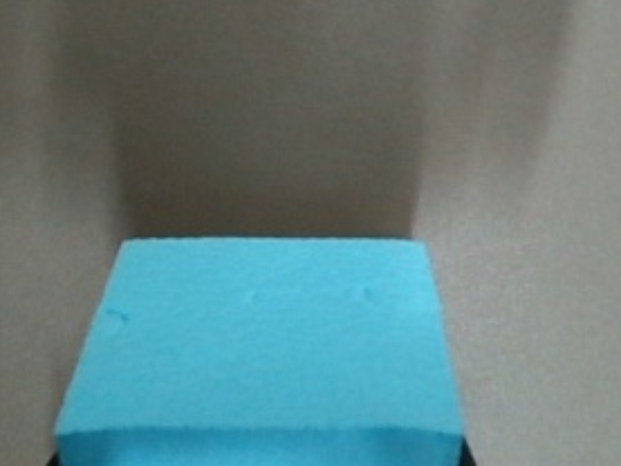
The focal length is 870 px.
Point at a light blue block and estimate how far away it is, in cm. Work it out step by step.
Pixel: (258, 422)
Edge pixels: (59, 453), (458, 453)
Size in the image = 458 − 59 = 399 px
Real size ≈ 5.6 cm
Distance = focal length × real size / size in the image = 870 × 5.6 / 399 = 12.2 cm
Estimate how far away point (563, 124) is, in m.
0.18
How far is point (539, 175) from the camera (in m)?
0.18
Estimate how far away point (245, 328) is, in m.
0.14
